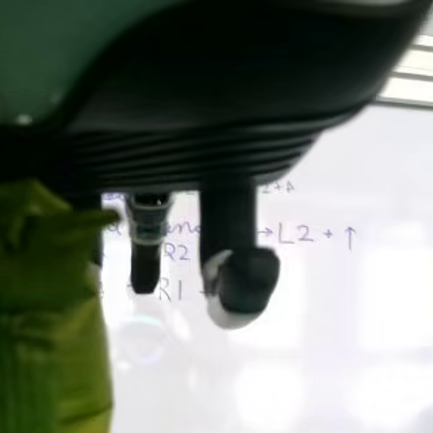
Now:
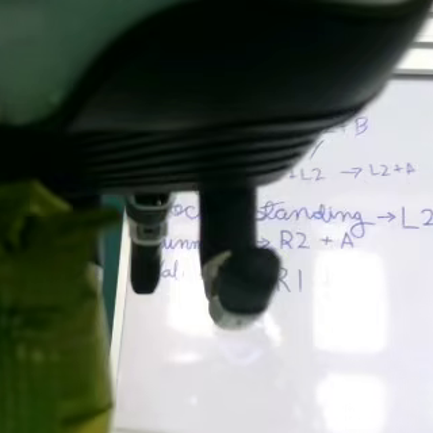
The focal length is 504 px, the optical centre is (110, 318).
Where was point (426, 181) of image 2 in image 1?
[305, 200]
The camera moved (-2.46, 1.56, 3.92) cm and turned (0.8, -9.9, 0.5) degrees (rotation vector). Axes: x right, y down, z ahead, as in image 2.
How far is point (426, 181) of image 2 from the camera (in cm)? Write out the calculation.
Match in image 1: (305, 200)
Lens distortion: too large to triangulate
Depth by eye ≈ 50.2 cm
